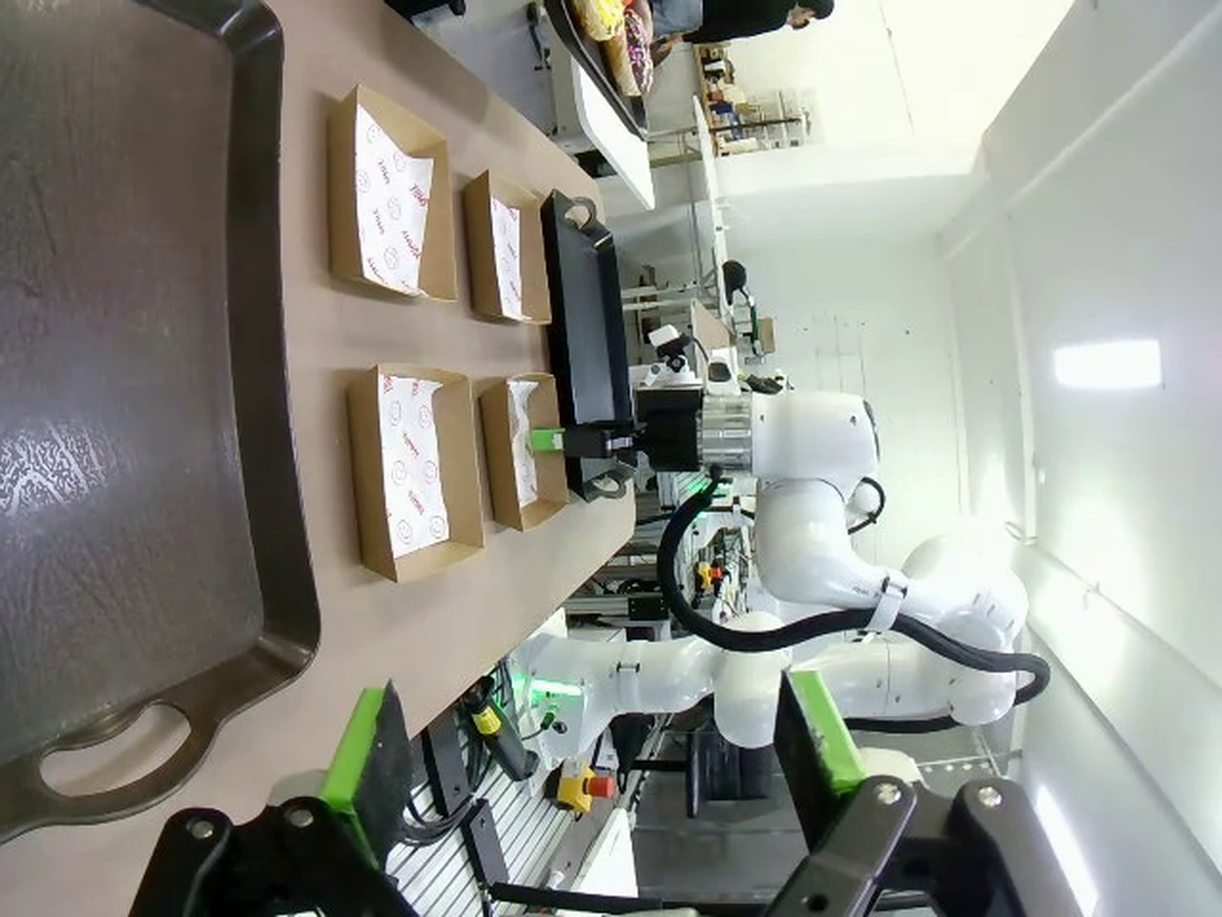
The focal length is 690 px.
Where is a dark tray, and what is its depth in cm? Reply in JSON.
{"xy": [159, 577], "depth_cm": 27.2}
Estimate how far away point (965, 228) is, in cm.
401.2
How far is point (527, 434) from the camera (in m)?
0.727
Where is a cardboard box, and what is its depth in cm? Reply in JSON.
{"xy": [451, 400], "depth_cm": 54.4}
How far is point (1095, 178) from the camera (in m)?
2.455
